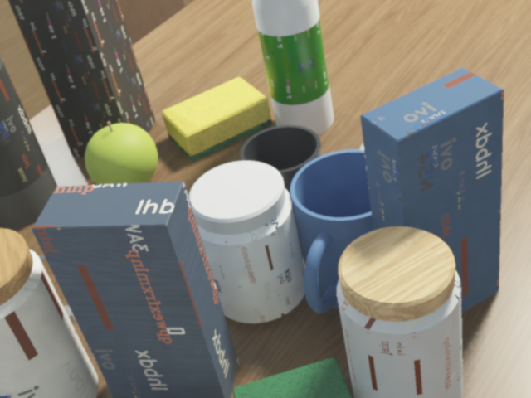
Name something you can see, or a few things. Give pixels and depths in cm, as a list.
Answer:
- jar (250, 240): 52.5 cm
- box (442, 172): 46.8 cm

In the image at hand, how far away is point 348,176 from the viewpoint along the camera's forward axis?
1.946 ft

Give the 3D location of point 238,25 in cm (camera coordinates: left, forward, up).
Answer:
(3.5, 99.5, 22.8)

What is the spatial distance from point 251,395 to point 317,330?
0.308ft

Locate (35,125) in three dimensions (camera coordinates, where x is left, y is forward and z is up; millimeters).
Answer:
(268, 883, 85)

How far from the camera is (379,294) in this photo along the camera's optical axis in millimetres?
418

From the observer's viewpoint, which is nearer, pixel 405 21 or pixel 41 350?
pixel 41 350

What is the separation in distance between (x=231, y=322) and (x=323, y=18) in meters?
0.508

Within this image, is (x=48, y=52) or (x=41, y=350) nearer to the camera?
(x=41, y=350)

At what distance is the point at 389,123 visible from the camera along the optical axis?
450 mm

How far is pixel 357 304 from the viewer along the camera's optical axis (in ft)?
1.395

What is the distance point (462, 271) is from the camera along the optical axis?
1.740 feet

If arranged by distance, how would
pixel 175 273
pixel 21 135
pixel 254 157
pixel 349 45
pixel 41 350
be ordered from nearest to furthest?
pixel 175 273 < pixel 41 350 < pixel 254 157 < pixel 21 135 < pixel 349 45

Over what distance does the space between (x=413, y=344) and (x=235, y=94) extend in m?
0.430

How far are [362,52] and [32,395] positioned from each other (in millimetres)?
554

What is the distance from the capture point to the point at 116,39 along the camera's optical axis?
2.466ft

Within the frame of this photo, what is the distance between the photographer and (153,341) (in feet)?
1.611

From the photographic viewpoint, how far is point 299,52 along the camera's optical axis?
707 mm
